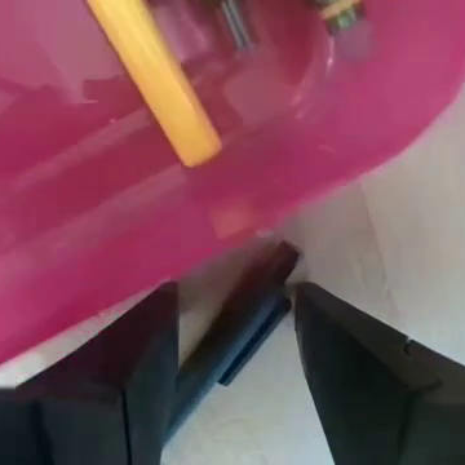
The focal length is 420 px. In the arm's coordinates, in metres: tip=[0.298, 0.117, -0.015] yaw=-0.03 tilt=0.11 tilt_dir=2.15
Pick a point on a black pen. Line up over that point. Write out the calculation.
Black pen: at (234, 324)
Where the gripper would land: (241, 304)
Gap right in the image ≈ -0.002 m
Gap up in the image ≈ -0.003 m
Image right, in the arm's axes = (cos(yaw), sin(yaw)) = (cos(-0.03), sin(-0.03)) = (1.000, -0.030)
Image up, in the arm's axes = (-sin(yaw), cos(yaw)) = (0.030, 1.000)
Move = gap right * image right + gap up * image up = -0.002 * (1.000, -0.030) + (-0.003) * (0.030, 1.000) = (-0.002, -0.003) m
Target = tip + move = (0.298, 0.117) + (-0.002, -0.003) = (0.296, 0.114) m
Distance to move = sqrt((-0.002)^2 + (-0.003)^2) = 0.004 m
Lined up before moving (within 0.02 m)? 0.004 < 0.02, so yes
